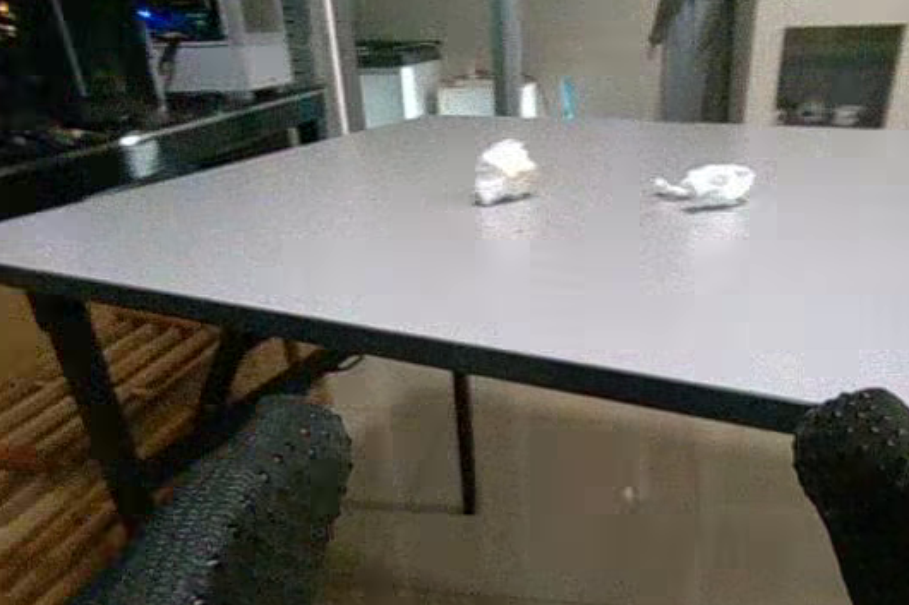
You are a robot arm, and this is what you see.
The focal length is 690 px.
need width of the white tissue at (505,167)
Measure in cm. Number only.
4.9
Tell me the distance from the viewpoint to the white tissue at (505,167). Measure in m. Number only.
0.528
